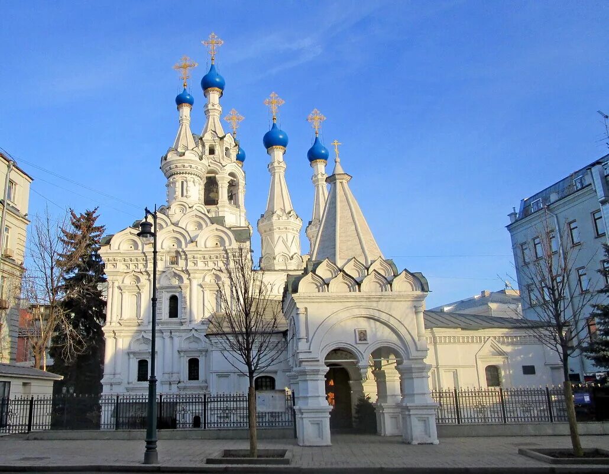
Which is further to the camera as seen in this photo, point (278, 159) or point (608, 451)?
point (278, 159)

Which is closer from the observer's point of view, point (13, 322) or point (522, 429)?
point (522, 429)

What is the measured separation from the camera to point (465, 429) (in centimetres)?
1589

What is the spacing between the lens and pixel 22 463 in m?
11.0

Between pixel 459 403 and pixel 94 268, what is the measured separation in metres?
22.1

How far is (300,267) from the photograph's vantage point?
37.2 m

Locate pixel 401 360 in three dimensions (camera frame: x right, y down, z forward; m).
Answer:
(2.60, 3.32, 14.32)

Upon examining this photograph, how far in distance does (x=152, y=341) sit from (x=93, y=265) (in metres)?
20.3

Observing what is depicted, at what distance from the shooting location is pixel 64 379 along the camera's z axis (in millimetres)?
29375

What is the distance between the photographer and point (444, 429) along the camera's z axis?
15.8m

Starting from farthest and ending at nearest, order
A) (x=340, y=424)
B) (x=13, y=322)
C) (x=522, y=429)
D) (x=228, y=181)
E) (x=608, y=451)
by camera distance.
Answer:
(x=228, y=181)
(x=13, y=322)
(x=340, y=424)
(x=522, y=429)
(x=608, y=451)

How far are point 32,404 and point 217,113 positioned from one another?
28.3m

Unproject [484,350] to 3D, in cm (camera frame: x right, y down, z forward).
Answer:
(701, 440, 2075)

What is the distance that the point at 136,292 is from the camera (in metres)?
28.9

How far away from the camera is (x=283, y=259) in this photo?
1497 inches

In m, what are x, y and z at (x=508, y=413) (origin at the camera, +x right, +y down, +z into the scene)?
(7.00, 6.07, 18.31)

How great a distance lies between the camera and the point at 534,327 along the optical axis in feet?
61.5

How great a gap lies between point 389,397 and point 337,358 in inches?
101

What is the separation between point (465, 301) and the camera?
2436 inches

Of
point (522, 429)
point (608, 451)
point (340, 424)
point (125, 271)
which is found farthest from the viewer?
point (125, 271)

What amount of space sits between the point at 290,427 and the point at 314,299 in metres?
4.71

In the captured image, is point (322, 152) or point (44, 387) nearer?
point (44, 387)

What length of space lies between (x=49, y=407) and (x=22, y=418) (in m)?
0.90
